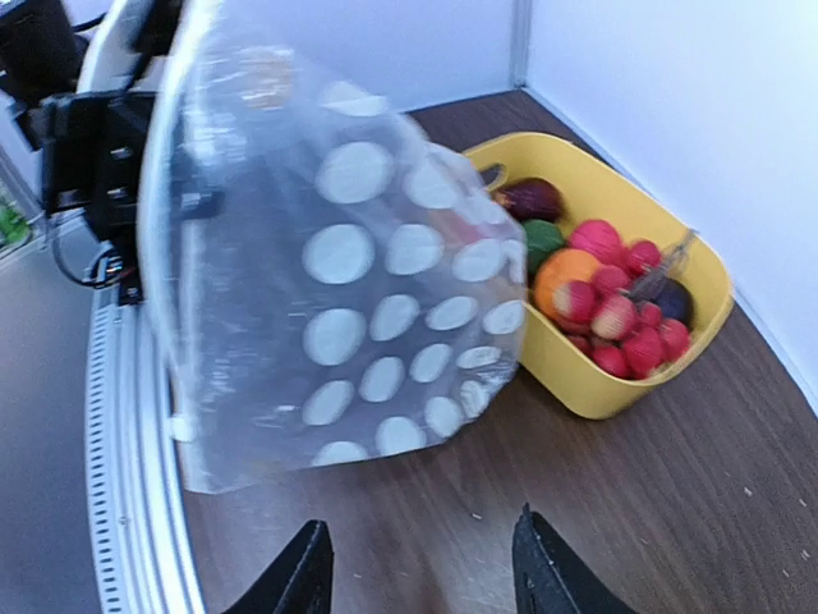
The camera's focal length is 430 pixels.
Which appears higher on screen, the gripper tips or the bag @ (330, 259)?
The bag @ (330, 259).
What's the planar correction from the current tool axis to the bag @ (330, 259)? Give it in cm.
4.0 cm left, 2.9 cm up.
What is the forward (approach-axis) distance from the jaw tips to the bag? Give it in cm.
Approximately 11.8 cm.
